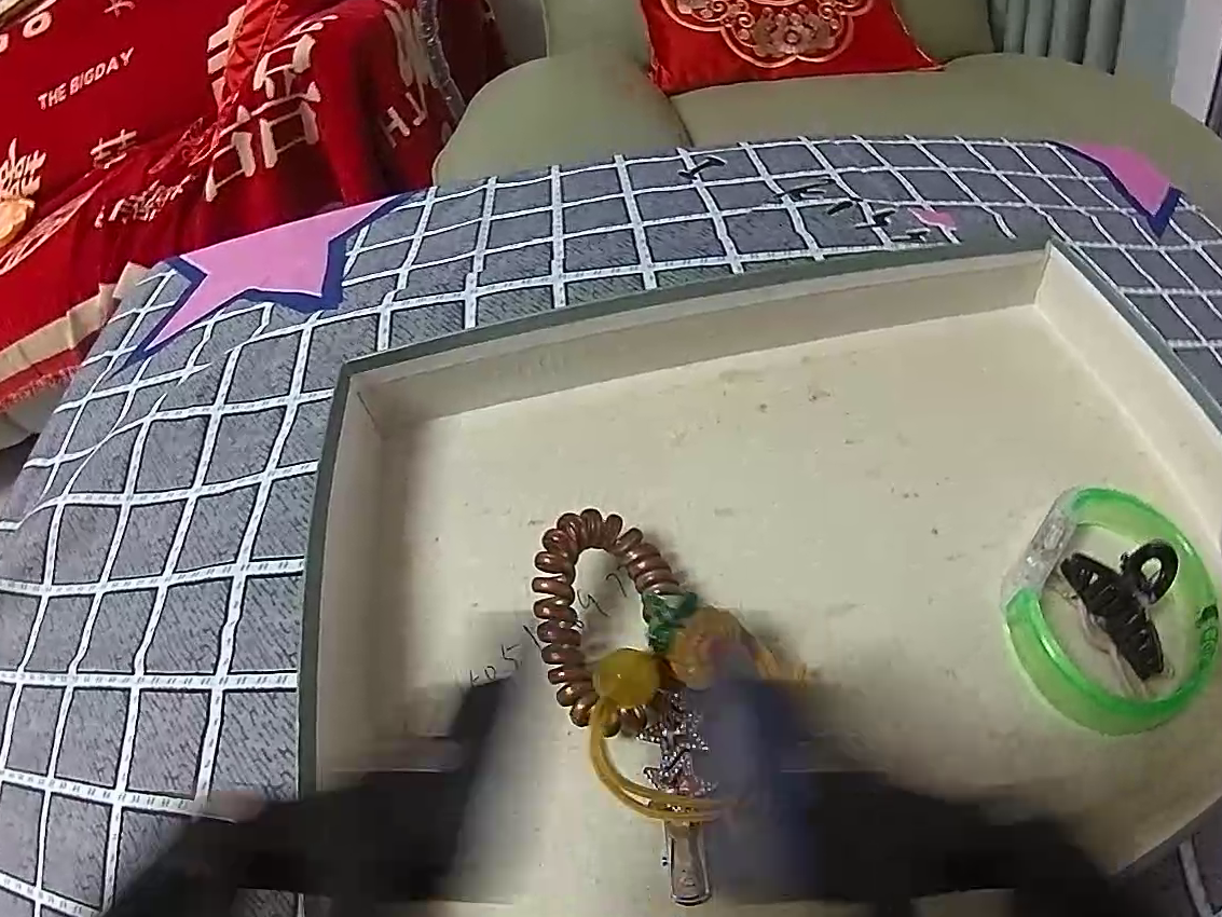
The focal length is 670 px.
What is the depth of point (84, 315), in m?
0.708
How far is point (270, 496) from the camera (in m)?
0.218
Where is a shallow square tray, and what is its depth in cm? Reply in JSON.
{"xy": [841, 448], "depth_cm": 20.4}
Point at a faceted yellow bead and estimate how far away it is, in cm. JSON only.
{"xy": [626, 676], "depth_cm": 14.3}
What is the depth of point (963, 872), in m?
0.054
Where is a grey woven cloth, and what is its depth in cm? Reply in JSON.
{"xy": [122, 653], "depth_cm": 17.7}
